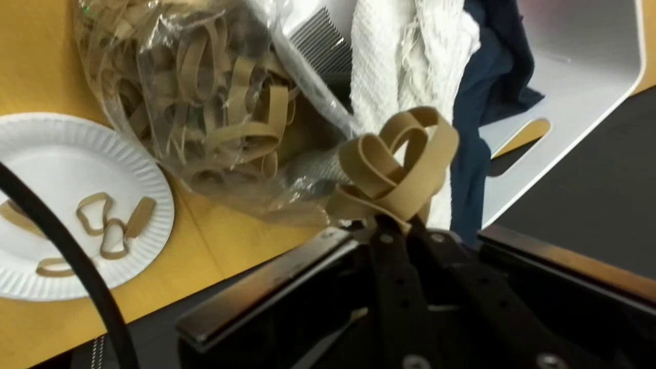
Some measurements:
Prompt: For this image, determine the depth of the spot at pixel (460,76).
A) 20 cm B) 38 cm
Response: B)

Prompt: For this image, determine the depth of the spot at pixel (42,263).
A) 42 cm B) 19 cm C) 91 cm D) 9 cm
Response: A)

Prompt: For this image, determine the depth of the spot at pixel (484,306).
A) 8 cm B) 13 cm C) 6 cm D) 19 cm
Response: A)

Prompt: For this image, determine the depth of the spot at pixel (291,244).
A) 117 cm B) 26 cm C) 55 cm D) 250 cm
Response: C)

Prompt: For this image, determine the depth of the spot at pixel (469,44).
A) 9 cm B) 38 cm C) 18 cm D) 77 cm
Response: B)

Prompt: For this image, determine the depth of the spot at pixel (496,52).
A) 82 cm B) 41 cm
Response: B)

